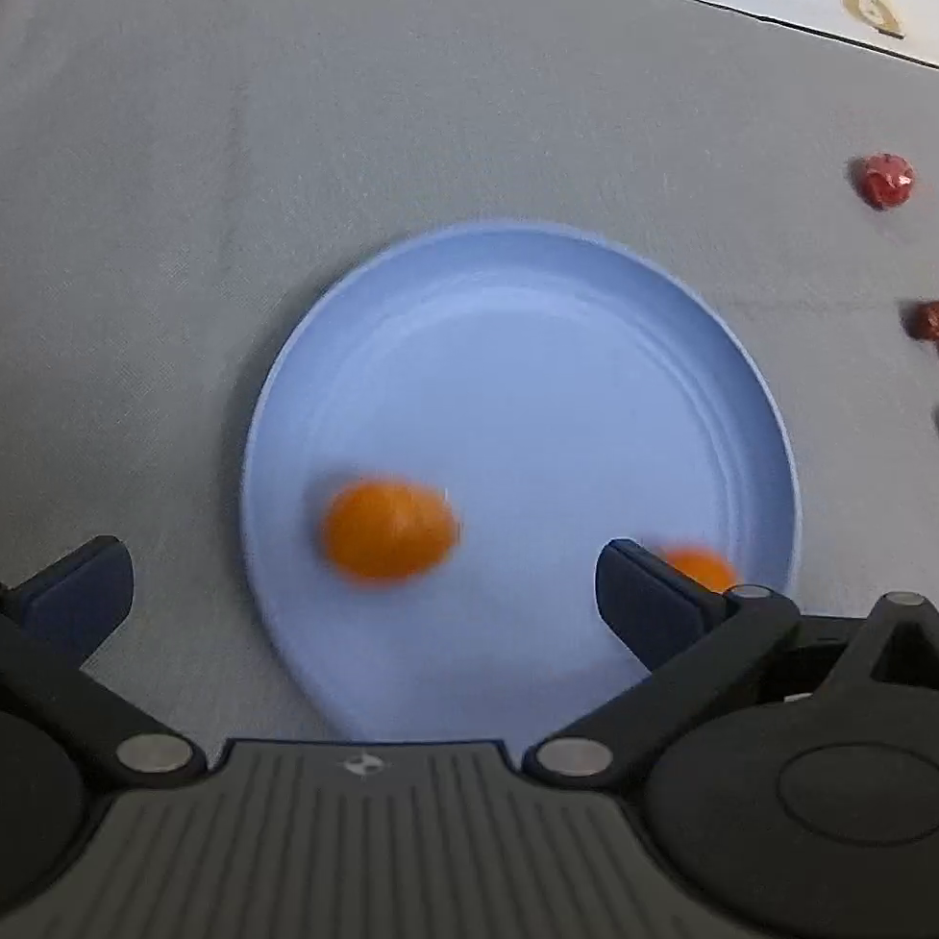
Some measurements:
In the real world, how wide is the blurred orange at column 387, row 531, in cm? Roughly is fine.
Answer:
Close to 4 centimetres.
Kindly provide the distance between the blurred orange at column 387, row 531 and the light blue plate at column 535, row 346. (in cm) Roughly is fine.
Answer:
Close to 9 centimetres.
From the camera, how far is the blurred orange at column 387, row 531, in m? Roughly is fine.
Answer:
The camera is 0.21 metres from the blurred orange at column 387, row 531.
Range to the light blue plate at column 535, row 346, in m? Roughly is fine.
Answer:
Around 0.26 metres.
